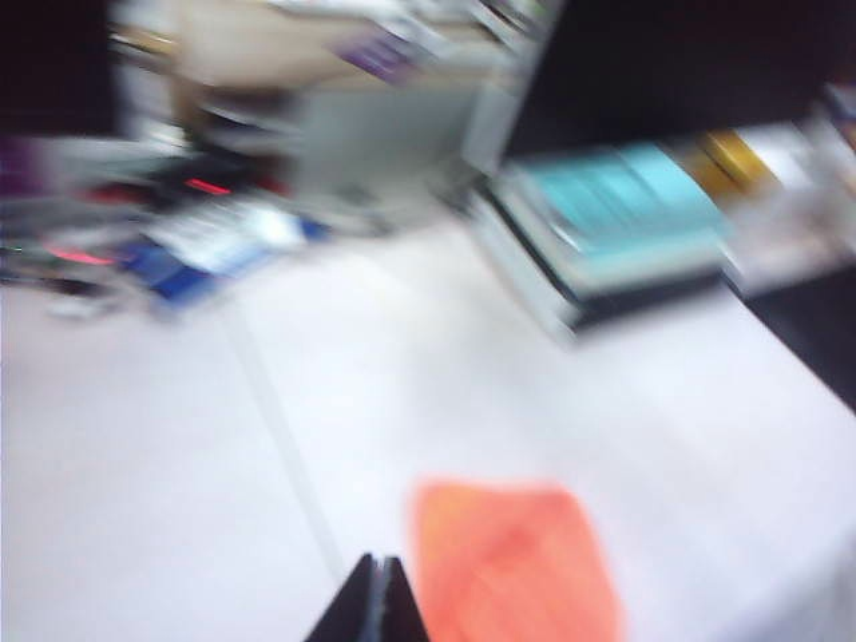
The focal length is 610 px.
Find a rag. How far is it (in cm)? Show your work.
Position in the image: (515, 562)
Edge pixels: (415, 560), (606, 560)
Span in the image = 606 - 415 = 191 px
Real span ~ 17.0 cm
Distance = focal length * real span / span in the image = 610 * 17.0 / 191 = 54.3 cm
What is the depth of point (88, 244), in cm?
58.5
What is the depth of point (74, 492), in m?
0.459
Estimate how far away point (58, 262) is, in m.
0.567
